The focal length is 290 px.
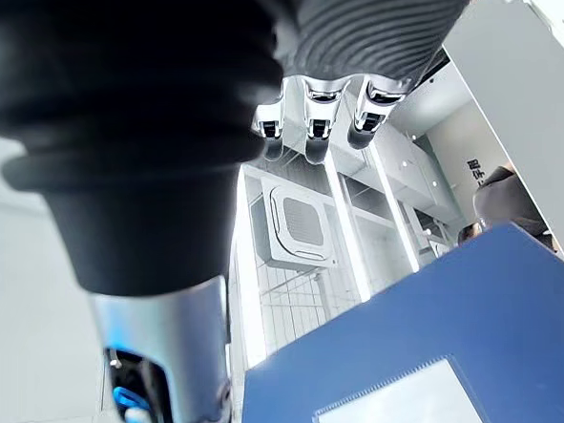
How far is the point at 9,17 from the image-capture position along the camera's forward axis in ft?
0.14

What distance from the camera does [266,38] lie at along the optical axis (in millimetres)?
65

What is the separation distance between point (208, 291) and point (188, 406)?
0.090 feet

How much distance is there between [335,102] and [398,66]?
0.202 feet

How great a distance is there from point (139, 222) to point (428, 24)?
3.41 inches

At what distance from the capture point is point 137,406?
6.1 cm

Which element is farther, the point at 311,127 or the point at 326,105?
the point at 311,127

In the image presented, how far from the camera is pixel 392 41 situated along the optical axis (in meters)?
0.08

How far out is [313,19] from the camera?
7.5 centimetres

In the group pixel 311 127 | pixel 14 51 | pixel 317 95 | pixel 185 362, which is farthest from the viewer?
pixel 311 127

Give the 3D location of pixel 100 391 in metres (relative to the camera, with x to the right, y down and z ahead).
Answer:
(-0.799, 0.795, 1.162)

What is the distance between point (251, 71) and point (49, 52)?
0.116 ft

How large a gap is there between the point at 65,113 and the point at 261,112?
0.11 m

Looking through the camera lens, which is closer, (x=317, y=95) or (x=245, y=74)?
(x=245, y=74)

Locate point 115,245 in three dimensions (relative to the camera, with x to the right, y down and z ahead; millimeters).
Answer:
(-35, 7, 57)

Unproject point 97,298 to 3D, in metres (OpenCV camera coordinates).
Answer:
(-0.042, 0.020, 0.062)

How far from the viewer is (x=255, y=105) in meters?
0.07

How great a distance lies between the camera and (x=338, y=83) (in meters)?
0.12

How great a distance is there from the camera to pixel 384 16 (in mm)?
75

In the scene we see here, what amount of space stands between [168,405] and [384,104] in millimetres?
133

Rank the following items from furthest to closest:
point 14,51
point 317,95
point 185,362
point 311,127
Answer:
point 311,127
point 317,95
point 185,362
point 14,51

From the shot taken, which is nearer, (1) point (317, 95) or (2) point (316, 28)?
(2) point (316, 28)

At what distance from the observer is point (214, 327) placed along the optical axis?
0.07 metres
